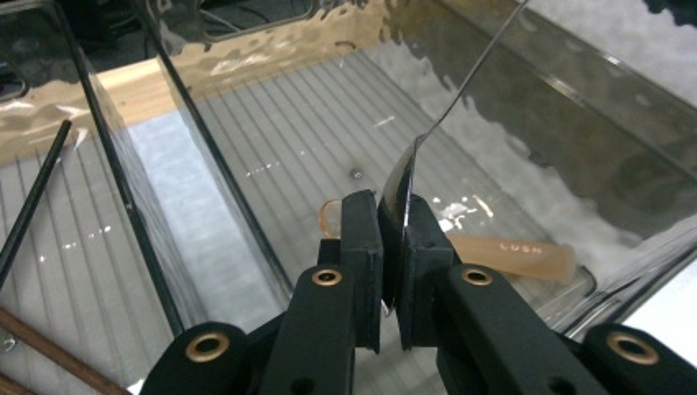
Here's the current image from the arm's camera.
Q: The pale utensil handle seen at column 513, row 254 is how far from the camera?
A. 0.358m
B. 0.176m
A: B. 0.176m
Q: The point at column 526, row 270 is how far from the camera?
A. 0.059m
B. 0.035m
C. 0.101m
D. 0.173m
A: D. 0.173m
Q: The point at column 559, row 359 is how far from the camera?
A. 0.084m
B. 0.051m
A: B. 0.051m
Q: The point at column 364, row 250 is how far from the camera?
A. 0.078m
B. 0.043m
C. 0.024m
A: A. 0.078m
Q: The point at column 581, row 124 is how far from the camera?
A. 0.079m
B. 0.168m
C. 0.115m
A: B. 0.168m
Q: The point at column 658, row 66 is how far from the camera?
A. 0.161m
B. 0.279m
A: B. 0.279m
